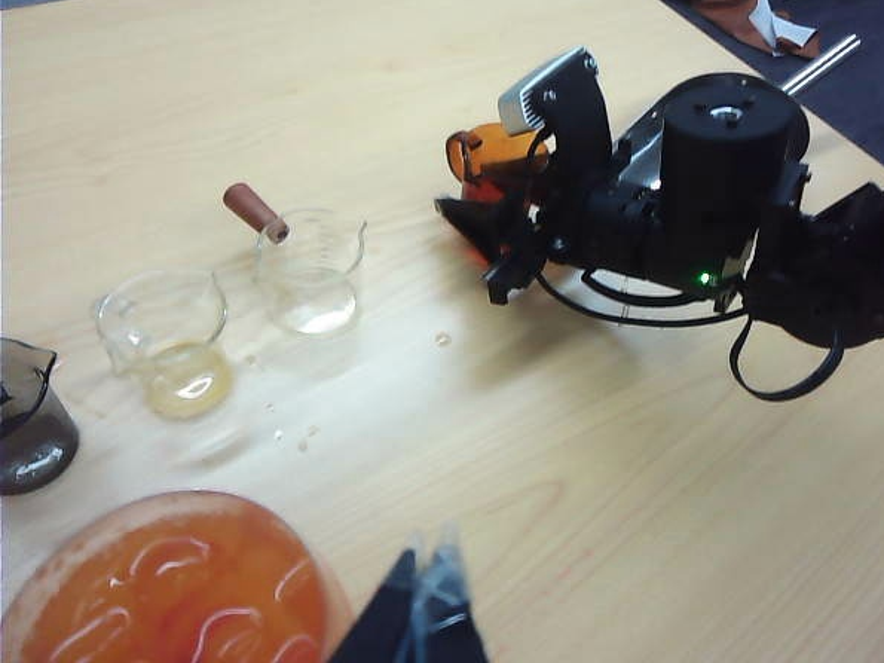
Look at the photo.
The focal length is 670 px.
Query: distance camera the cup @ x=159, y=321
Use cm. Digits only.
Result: 40.8
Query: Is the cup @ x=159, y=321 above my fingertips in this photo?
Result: yes
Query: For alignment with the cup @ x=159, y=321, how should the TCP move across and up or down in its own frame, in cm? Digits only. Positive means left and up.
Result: [19.1, -12.6]
